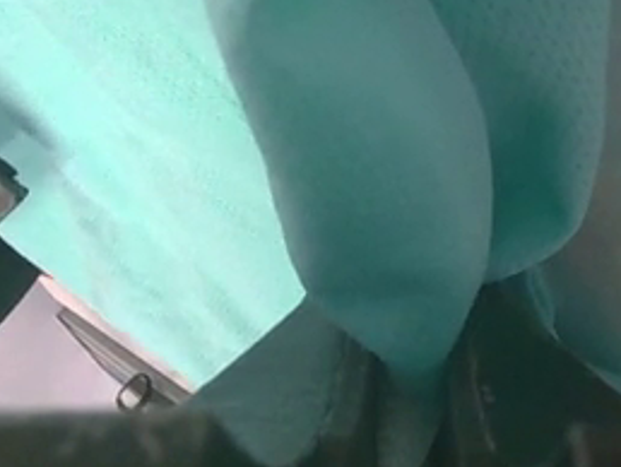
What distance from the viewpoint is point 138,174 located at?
208 millimetres

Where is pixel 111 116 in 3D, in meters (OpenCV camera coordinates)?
(-0.042, -0.025, 0.206)

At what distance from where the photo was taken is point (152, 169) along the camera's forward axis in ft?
0.66

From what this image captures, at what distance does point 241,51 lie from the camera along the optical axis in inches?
3.82

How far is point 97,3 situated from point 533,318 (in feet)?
0.39

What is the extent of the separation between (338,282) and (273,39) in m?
0.03

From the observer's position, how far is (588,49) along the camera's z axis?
10.6cm

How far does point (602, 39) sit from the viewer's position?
10.6 centimetres

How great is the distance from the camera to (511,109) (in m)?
0.11

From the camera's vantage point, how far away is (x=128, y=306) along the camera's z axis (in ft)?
0.80

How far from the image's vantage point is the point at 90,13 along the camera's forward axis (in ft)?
0.62

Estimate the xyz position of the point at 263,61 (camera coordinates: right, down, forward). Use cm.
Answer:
(-0.5, -1.8, 9.7)

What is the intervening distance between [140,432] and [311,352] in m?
0.06

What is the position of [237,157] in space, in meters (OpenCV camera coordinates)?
(-0.013, -0.014, 0.171)

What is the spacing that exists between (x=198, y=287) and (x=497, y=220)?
104mm

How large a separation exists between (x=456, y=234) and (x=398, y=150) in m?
0.01

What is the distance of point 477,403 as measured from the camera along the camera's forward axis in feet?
0.27
